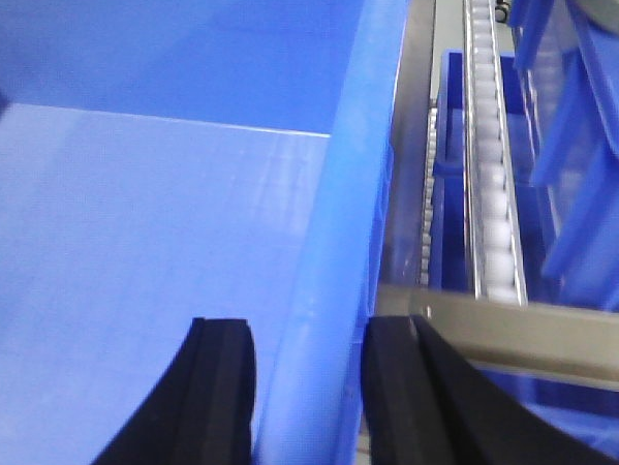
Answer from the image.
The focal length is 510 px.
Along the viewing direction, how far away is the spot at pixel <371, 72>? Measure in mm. Around 152mm
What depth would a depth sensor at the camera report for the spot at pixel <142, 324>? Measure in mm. Around 280mm
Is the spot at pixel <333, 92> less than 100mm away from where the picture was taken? No
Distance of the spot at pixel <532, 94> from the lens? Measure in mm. Around 527mm
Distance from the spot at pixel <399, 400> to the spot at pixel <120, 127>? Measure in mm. Around 347mm
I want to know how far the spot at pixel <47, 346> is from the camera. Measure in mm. Around 276mm
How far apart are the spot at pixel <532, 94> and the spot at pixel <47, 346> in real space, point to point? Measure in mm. Around 491mm
